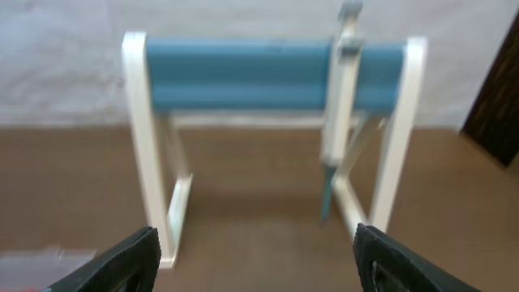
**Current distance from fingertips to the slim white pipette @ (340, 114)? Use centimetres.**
19.4 cm

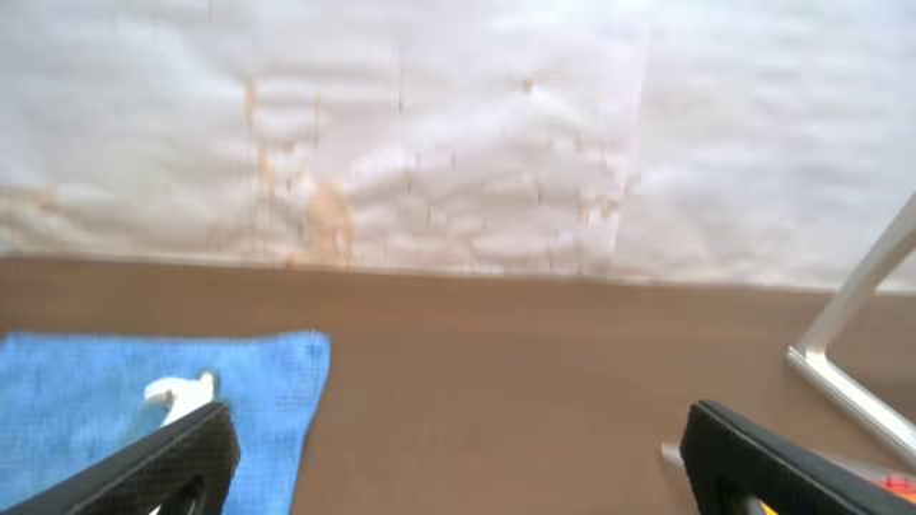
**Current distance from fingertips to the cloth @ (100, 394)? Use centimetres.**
40.1 cm

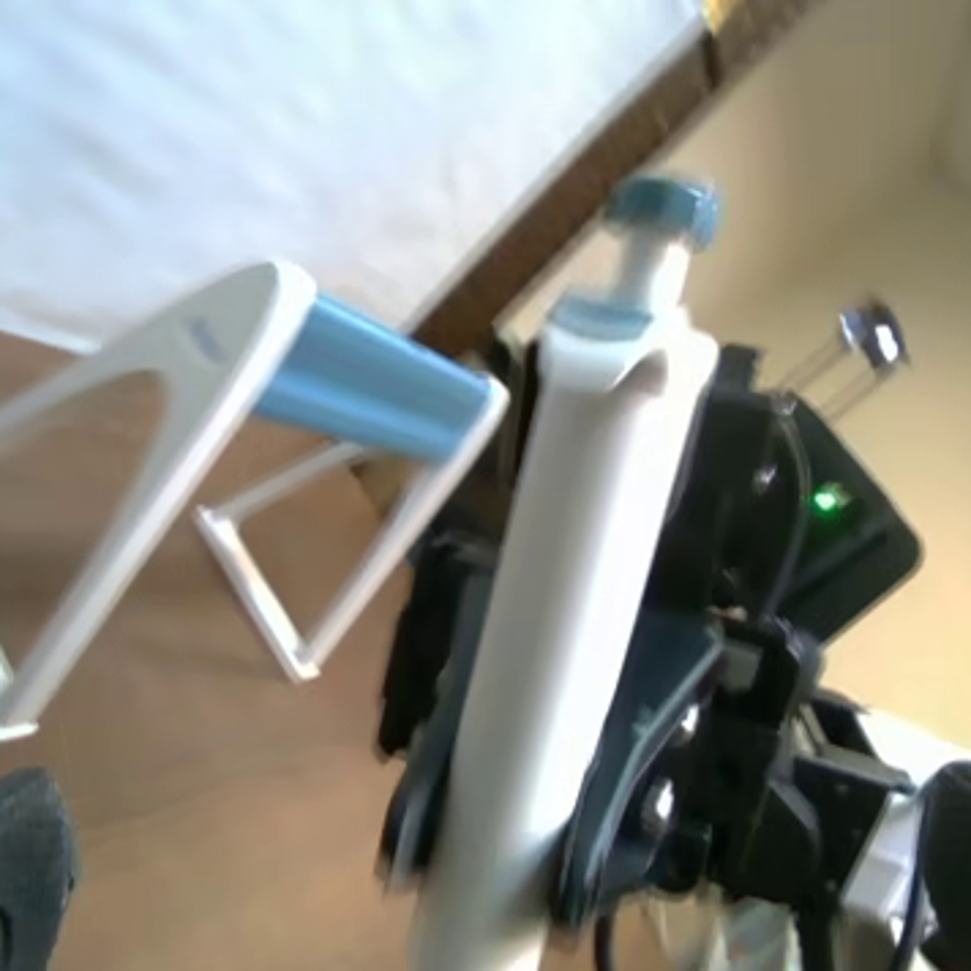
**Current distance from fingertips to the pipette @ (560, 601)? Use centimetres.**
4.1 cm

